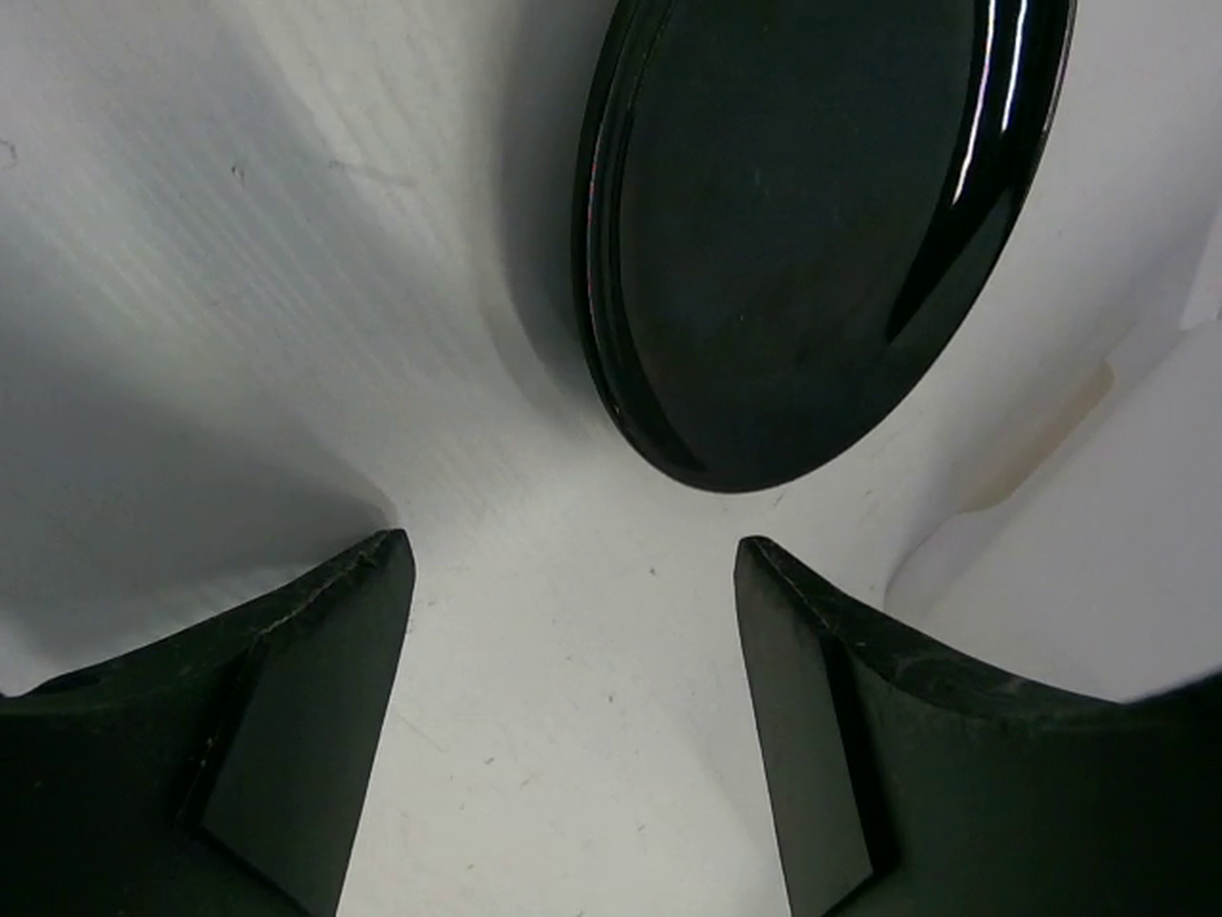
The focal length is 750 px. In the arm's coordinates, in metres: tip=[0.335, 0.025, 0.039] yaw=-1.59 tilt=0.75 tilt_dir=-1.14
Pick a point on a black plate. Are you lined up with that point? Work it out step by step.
Black plate: at (802, 230)
Going straight down, the gripper lands at: (504, 497)
Gap right in the picture ≈ 0.078 m
Gap up in the picture ≈ 0.047 m
Picture right, in the arm's axes = (cos(yaw), sin(yaw)) = (cos(-1.59), sin(-1.59)) = (-0.019, -1.000)
Picture up, in the arm's axes = (-sin(yaw), cos(yaw)) = (1.000, -0.019)
Move = gap right · picture right + gap up · picture up = 0.078 · (-0.019, -1.000) + 0.047 · (1.000, -0.019) = (0.046, -0.079) m
Goal = tip + move = (0.335, 0.025) + (0.046, -0.079) = (0.381, -0.054) m
Distance to move = √(0.046² + (-0.079)²) = 0.091 m
Lined up (within 0.02 m)? 0.091 ≥ 0.02, so no
